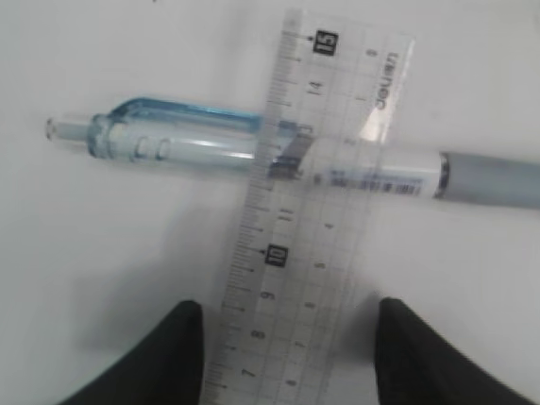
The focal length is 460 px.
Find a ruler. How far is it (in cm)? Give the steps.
Position in the image: (340, 68)
Opposite edges: (240, 229), (354, 255)
Size in the image = sqrt((354 - 240)**2 + (255 - 229)**2) = 117 px
Physical size ~ 2.9 cm
Distance = focal length * physical size / size in the image = 460 * 2.9 / 117 = 11.4 cm
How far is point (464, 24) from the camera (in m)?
0.111
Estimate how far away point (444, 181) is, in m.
0.108
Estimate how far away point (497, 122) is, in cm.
11.4
